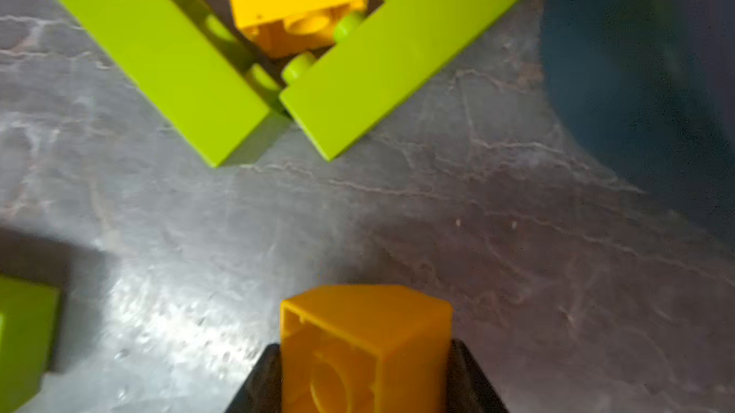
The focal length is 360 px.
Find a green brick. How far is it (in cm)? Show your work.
Location: (439, 8)
Opposite edges: (381, 7), (436, 72)
Apparent size = sqrt((436 - 381)**2 + (72 - 7)**2) = 85 px
Physical size ~ 1.9 cm
Depth = focal length * physical size / apparent size = 360 * 1.9 / 85 = 8.0 cm
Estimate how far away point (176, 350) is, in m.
0.118
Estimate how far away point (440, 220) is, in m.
0.117
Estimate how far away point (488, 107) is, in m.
0.116
